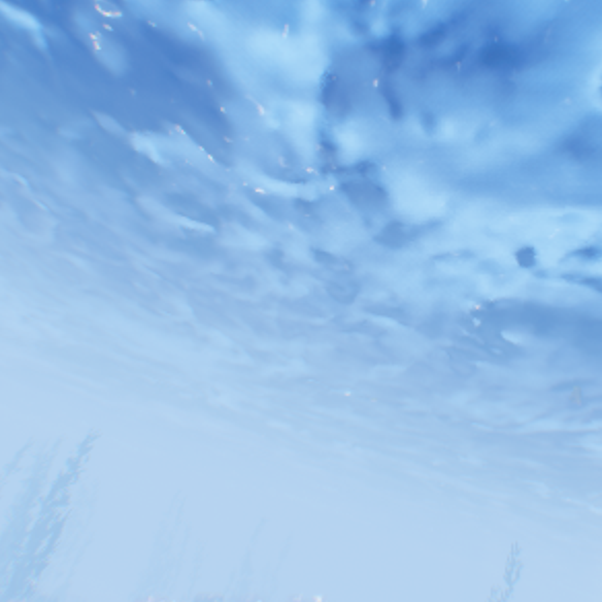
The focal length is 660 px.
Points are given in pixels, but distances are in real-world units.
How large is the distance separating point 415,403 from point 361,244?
13.8 m

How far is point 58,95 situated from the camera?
1534 centimetres

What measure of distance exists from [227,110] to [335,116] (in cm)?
239

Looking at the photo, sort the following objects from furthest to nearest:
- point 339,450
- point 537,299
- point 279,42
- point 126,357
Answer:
point 339,450 → point 126,357 → point 537,299 → point 279,42

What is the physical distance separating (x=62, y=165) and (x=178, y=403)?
31422mm

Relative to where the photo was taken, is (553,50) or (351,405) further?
(351,405)

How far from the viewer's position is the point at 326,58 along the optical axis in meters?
10.8

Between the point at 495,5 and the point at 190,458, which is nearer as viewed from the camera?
the point at 495,5

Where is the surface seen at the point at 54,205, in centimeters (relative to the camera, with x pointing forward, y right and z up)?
(2166, -719, 306)

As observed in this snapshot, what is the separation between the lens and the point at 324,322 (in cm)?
2313

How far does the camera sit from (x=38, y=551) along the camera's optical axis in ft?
97.9

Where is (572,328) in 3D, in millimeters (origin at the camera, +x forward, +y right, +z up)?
(16767, 7222, -760)

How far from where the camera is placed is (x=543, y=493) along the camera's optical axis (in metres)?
37.6

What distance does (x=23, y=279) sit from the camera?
31211 mm

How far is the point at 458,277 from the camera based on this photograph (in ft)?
53.8

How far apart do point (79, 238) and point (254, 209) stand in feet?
29.5

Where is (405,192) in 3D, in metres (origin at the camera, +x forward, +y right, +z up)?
(13.69, 2.23, 2.31)

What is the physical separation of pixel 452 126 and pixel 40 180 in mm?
13392

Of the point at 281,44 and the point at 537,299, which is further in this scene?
the point at 537,299

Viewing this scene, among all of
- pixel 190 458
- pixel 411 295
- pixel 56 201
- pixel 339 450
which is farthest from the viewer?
pixel 190 458

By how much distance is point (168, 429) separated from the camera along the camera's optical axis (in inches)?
2503

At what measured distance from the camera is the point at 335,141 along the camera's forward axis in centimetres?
1291

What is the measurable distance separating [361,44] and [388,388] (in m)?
19.7
